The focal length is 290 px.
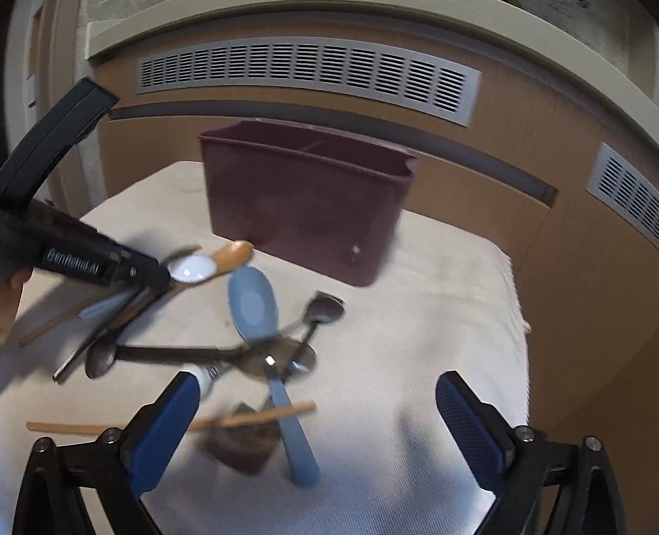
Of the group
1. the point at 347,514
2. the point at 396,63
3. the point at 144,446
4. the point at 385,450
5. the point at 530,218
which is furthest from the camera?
the point at 530,218

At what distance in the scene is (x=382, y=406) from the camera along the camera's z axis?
0.525 feet

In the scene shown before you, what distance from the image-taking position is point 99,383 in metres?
0.13

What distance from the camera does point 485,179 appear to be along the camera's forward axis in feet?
1.07

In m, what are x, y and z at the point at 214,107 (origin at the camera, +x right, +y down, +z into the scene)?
(-0.187, -0.271, 0.398)

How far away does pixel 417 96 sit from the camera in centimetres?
30.0

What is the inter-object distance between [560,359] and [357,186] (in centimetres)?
54.4

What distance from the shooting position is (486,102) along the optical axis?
0.890 ft

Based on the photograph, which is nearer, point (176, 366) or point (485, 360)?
point (176, 366)

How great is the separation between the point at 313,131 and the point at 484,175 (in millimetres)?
230

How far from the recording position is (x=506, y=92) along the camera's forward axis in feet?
0.83

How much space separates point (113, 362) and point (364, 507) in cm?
18.4

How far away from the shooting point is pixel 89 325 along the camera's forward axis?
0.17 metres

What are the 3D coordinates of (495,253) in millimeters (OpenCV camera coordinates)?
(215, -21, 327)

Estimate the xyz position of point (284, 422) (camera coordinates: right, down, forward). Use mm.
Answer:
(-24, 85, 140)

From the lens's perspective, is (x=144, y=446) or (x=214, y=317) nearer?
(x=144, y=446)

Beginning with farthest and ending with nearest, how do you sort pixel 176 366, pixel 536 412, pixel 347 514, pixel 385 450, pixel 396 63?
1. pixel 536 412
2. pixel 396 63
3. pixel 176 366
4. pixel 385 450
5. pixel 347 514

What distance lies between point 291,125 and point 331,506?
0.31 meters

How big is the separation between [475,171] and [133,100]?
2.106 feet

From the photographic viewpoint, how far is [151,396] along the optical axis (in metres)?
0.14

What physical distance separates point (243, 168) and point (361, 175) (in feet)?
0.32

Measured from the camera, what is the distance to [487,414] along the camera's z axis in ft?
0.24

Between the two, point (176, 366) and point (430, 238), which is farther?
point (430, 238)
